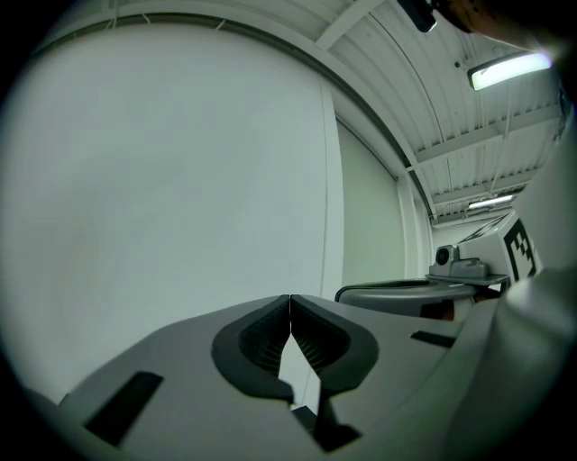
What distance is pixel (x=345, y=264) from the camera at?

77.2 cm

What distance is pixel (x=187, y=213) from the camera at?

24.5 cm

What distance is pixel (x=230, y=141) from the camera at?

31.5 cm

